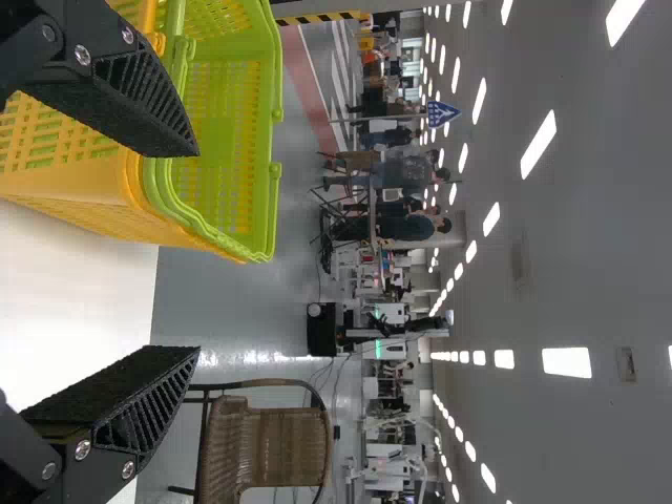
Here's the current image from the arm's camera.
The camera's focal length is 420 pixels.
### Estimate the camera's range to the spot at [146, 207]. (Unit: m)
0.31 m

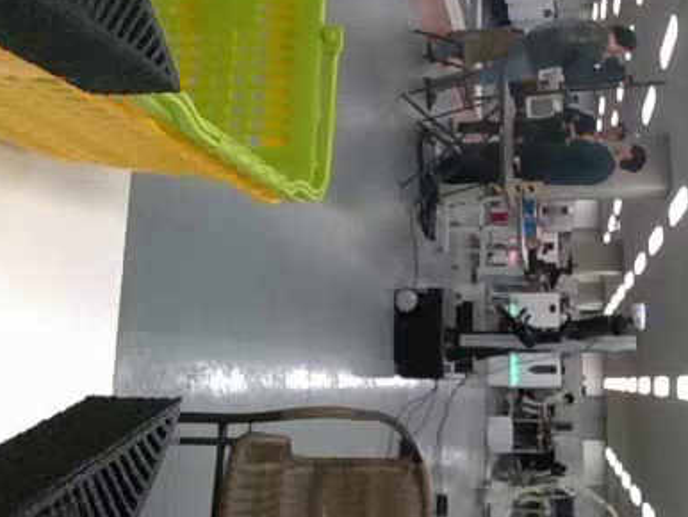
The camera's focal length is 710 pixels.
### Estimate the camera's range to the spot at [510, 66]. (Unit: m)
5.19 m

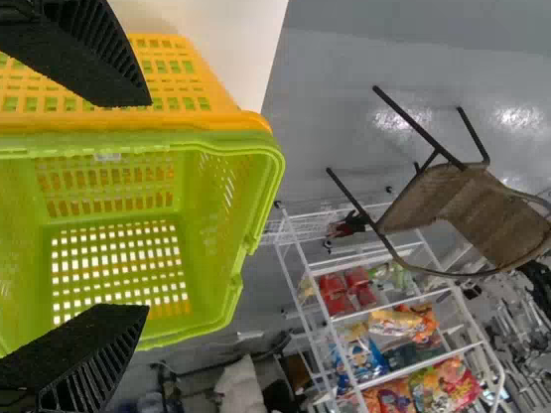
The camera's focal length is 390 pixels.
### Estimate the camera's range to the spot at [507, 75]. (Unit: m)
1.77 m

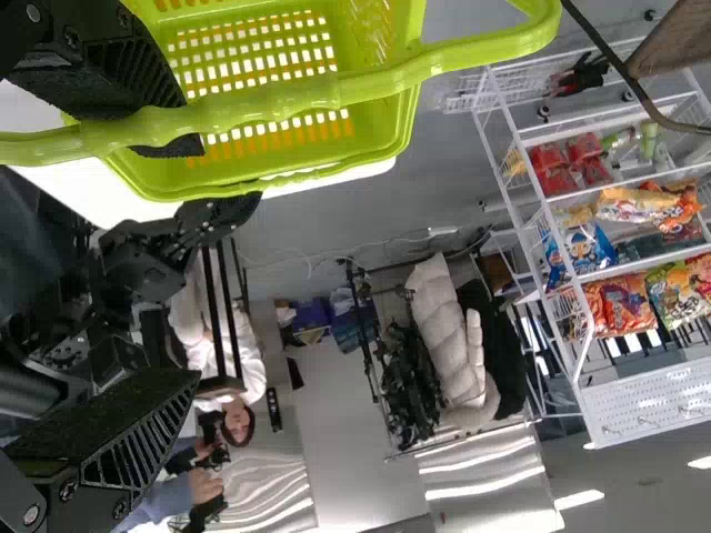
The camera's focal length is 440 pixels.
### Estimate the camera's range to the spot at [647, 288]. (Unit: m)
1.55 m

